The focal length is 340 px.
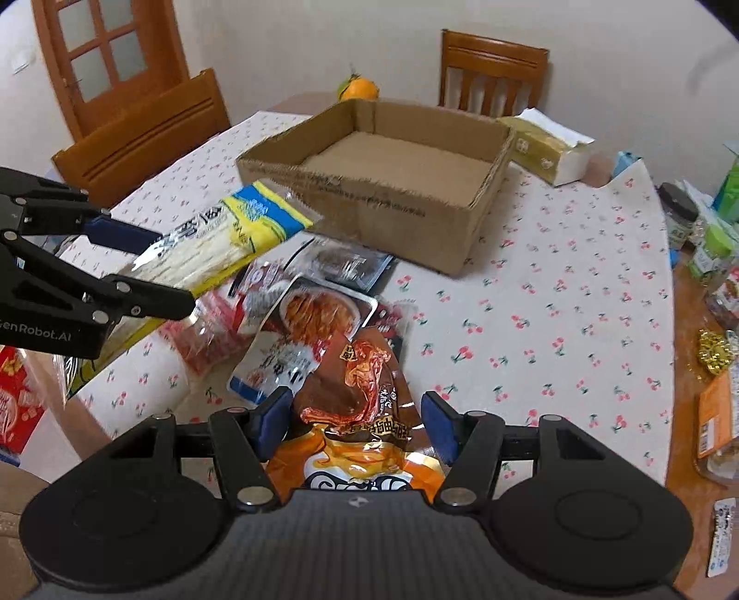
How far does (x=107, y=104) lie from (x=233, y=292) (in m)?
1.965

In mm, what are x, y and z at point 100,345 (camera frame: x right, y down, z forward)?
(-93, 10, 99)

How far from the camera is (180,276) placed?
0.167 meters

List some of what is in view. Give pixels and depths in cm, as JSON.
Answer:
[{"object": "cherry-print tablecloth", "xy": [554, 286], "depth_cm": 29.8}]

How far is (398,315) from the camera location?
26.7 centimetres

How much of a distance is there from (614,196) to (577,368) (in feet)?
1.055

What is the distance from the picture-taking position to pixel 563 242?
335 millimetres

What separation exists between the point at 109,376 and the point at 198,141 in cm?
57.0

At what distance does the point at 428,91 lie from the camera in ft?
3.747

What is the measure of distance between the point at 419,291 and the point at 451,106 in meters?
1.146

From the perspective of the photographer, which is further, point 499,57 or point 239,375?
point 499,57

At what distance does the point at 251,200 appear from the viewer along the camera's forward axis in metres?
0.200

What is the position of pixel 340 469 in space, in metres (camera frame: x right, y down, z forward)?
(-0.006, 0.055, 0.114)

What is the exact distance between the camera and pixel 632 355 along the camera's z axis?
0.793ft

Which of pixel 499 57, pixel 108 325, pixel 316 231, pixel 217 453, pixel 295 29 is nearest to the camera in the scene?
pixel 217 453

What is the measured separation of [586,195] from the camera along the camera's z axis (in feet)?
1.311

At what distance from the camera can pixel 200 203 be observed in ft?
1.369

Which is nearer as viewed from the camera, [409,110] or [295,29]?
[409,110]
